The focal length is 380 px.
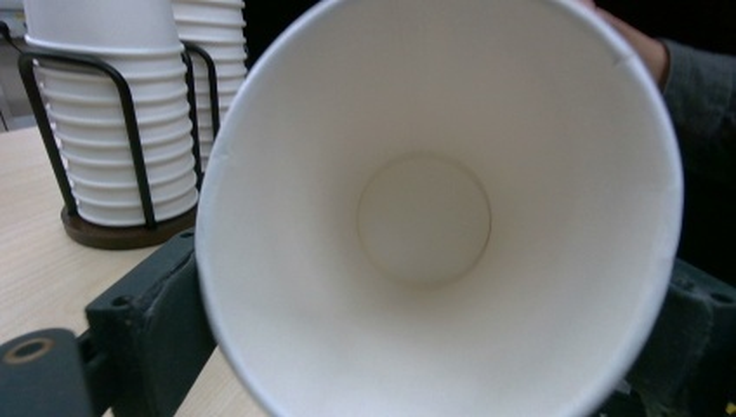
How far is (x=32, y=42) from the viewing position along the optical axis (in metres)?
0.222

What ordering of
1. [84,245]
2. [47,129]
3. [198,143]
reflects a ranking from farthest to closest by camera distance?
[198,143] > [84,245] > [47,129]

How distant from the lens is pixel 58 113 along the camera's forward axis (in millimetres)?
238

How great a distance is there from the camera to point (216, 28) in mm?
310

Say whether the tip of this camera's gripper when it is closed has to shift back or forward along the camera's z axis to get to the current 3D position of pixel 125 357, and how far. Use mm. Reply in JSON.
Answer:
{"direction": "back", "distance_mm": 54}

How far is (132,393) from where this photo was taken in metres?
0.061

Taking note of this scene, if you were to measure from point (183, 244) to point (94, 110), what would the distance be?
216 mm

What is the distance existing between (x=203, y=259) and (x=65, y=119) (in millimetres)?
240

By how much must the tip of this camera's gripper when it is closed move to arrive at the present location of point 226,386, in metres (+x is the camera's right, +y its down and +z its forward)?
(-0.080, 0.081, 0.074)

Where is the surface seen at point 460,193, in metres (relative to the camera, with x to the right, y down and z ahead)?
(0.031, -0.005, 0.125)

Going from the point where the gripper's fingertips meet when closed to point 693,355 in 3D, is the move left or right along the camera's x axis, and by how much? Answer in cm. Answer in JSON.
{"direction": "right", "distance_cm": 4.1}

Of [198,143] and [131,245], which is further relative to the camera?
[198,143]

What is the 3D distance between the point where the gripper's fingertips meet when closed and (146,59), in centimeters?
21.8

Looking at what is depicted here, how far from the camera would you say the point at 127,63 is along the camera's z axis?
22.8 cm

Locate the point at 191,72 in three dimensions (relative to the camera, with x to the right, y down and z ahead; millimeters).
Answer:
(-133, -103, 283)

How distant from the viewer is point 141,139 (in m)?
0.249

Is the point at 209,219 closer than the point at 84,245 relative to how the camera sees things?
Yes

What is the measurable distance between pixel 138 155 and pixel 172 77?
0.192 feet

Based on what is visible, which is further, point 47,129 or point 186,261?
point 47,129

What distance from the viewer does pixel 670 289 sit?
0.200 ft

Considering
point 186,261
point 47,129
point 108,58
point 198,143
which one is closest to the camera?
point 186,261

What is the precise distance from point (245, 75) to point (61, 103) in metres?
0.158

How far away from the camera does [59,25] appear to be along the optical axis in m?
0.215

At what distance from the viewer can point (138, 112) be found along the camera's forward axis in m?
0.240

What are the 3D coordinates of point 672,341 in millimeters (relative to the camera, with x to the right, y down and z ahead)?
(49, 21, 60)

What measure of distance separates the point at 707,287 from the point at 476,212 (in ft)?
0.228

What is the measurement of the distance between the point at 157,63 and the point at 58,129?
7.9cm
